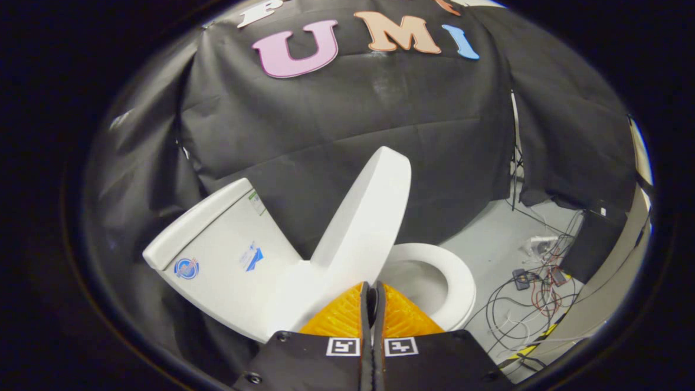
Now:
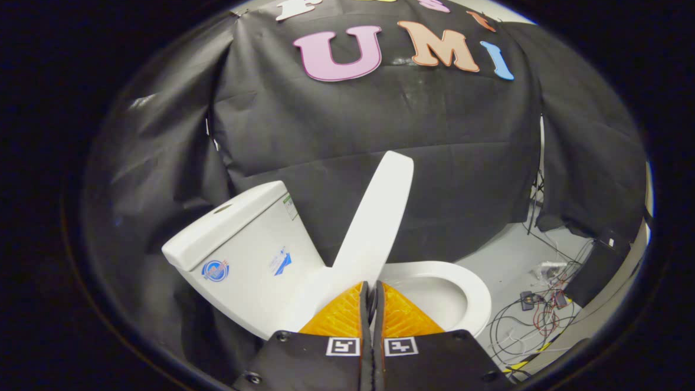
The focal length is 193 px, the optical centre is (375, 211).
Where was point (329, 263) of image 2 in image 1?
[307, 257]
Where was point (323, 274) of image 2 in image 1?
[301, 268]
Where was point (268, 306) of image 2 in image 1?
[243, 302]
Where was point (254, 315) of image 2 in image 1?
[229, 311]
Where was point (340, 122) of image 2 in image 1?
[300, 114]
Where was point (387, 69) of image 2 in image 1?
[345, 59]
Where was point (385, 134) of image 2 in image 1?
[348, 121]
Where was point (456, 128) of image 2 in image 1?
[421, 109]
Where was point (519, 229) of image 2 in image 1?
[503, 205]
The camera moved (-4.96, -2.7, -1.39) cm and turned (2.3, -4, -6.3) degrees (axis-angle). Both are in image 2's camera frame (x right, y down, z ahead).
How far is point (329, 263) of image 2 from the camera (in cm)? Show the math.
Match in image 1: (307, 257)
Lens distortion: too large to triangulate
Depth by eye ≈ 77.6 cm
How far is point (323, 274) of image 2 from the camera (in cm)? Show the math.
Match in image 1: (301, 268)
Lens distortion: too large to triangulate
Depth by eye ≈ 51.5 cm
